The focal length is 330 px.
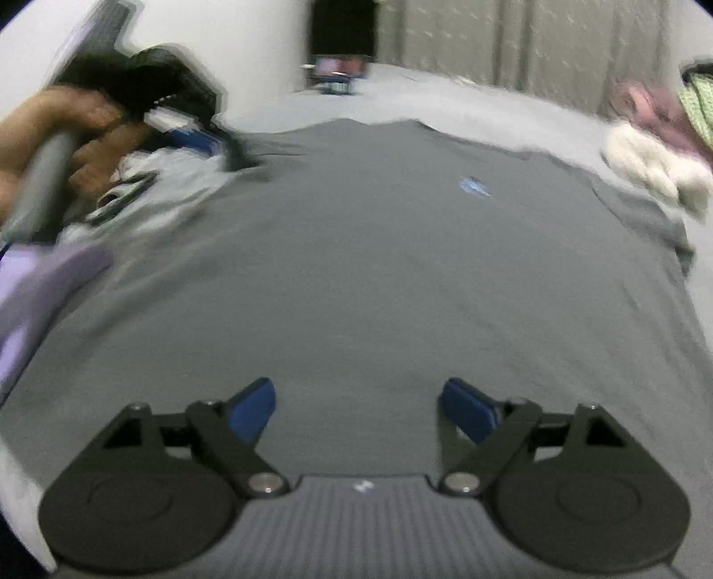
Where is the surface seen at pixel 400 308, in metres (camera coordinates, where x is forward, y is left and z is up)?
(0.198, -0.023, -0.001)

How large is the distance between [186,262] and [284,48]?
2089 mm

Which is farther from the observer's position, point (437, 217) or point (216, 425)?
point (437, 217)

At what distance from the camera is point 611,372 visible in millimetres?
160

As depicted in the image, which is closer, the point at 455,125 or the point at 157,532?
the point at 157,532

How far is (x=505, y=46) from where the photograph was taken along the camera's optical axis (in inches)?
62.53

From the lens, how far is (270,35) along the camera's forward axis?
1.377 m

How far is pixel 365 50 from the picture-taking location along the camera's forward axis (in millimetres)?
1704

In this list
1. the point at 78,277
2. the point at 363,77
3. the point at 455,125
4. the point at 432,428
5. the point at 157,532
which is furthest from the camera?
the point at 363,77

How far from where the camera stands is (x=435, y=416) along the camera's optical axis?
0.491 ft

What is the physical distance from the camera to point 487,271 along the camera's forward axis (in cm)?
22.6

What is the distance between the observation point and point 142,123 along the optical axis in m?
0.179

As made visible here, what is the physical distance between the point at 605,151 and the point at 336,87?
0.726m

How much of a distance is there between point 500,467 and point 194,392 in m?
0.145

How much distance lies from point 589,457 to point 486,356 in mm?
121

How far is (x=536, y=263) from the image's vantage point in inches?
9.21

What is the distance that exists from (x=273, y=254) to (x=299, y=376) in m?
0.107

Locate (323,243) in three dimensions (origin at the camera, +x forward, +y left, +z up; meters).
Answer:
(0.242, 0.029, 0.047)

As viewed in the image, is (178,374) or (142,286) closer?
(178,374)

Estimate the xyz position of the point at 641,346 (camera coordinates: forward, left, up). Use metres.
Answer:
(0.173, -0.199, -0.028)

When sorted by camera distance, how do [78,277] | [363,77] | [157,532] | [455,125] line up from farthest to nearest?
1. [363,77]
2. [455,125]
3. [78,277]
4. [157,532]

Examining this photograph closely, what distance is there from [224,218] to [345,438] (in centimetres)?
22.3

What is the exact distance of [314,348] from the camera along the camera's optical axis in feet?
0.571
